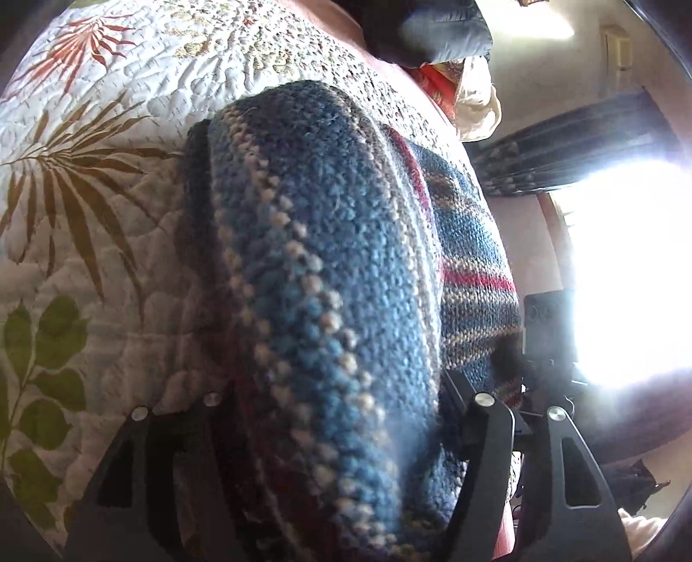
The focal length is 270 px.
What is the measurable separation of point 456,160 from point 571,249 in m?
2.094

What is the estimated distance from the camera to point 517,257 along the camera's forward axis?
2.006 metres

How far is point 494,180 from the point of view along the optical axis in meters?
2.015

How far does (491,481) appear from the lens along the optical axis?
4.1 centimetres

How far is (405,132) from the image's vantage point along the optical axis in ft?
0.941

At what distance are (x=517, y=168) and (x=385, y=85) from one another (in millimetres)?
2274

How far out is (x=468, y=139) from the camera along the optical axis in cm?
61.1

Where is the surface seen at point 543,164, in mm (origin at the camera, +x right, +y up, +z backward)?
(1719, 1057, -1691)

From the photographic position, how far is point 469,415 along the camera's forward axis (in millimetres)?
71

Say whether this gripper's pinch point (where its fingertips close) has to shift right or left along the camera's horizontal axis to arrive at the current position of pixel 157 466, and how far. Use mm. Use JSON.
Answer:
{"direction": "left", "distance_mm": 50}

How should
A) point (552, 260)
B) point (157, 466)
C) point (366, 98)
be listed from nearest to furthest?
point (157, 466) < point (366, 98) < point (552, 260)

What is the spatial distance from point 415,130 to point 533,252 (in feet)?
7.229

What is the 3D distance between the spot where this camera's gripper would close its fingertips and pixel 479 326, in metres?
0.075

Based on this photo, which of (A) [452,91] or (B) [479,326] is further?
(A) [452,91]

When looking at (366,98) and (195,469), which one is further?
(366,98)

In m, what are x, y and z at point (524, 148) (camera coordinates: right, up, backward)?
(1.631, 1.253, -1.815)

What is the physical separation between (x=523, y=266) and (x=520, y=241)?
8.54 inches

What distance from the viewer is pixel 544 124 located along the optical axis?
1649 millimetres

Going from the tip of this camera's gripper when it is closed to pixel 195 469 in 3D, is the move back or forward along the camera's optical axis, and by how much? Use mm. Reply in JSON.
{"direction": "back", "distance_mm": 85}

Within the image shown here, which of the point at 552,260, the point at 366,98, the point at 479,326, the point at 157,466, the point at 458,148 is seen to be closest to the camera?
the point at 157,466

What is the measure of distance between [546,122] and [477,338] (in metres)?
2.834

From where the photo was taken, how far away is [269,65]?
0.134 meters

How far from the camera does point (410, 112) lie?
33.3 cm

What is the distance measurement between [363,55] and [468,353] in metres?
0.422

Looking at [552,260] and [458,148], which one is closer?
[458,148]

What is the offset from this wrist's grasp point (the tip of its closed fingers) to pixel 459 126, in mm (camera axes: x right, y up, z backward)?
(301, 460, -448)

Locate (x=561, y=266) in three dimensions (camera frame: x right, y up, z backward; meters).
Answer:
(1.833, 0.154, -1.730)
